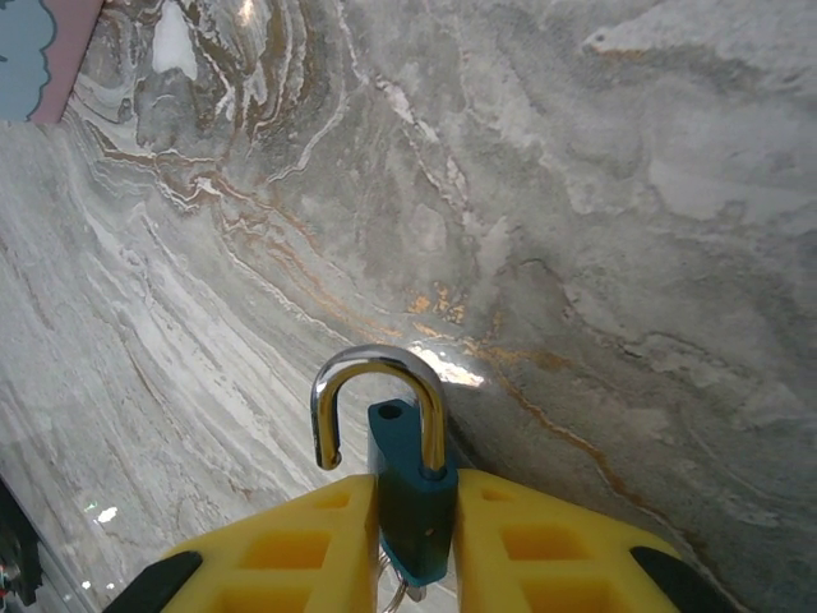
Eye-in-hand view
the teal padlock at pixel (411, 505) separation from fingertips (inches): 0.4
